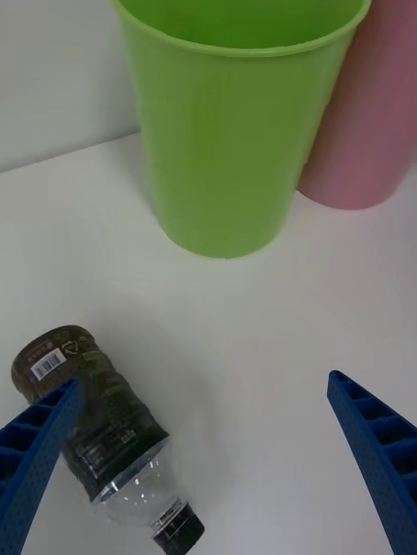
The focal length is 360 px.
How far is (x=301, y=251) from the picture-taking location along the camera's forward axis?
0.397 m

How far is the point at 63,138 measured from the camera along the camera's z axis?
45.4cm

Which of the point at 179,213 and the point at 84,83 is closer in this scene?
the point at 179,213

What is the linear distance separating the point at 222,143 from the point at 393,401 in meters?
0.264

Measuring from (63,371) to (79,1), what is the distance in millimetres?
350

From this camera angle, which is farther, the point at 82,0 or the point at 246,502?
the point at 82,0

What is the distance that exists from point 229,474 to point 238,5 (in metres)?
0.391

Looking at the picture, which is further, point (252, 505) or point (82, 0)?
point (82, 0)

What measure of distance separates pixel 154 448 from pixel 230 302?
162 millimetres

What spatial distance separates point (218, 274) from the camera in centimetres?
38.1

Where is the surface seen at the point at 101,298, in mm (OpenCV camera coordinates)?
(-109, 22, 366)

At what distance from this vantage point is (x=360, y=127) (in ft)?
1.081

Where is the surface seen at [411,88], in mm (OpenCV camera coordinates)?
(161, -150, 285)

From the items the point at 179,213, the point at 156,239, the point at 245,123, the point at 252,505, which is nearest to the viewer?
the point at 245,123

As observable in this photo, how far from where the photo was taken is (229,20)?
315 millimetres

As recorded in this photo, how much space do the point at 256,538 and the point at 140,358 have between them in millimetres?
173

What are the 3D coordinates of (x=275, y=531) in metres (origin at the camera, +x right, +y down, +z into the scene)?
(0.051, 0.195, 0.271)

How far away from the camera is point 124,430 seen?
0.245 metres

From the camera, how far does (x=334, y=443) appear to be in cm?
30.1

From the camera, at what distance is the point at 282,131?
9.83 inches

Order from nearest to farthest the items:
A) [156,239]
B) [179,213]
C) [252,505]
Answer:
[252,505]
[179,213]
[156,239]

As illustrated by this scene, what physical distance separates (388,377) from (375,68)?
0.263 metres

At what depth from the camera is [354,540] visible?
269 millimetres
